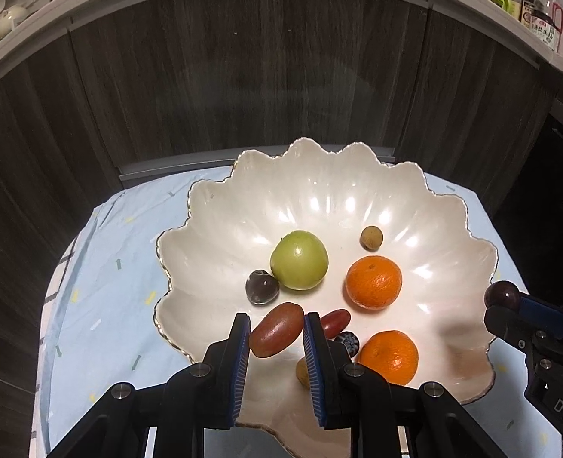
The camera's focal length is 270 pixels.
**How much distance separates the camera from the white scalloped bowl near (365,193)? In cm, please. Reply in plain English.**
From the viewpoint of this photo, the white scalloped bowl near (365,193) is 27.7 centimetres away.

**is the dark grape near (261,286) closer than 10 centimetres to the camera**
nope

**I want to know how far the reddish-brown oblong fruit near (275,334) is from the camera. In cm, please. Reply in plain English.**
From where the picture was taken, the reddish-brown oblong fruit near (275,334) is about 10.8 centimetres away.

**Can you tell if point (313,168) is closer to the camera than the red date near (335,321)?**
nope

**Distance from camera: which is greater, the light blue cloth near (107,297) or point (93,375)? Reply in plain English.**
When the light blue cloth near (107,297) and point (93,375) are compared by camera distance, the farther is the light blue cloth near (107,297).

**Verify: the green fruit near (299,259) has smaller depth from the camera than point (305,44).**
yep

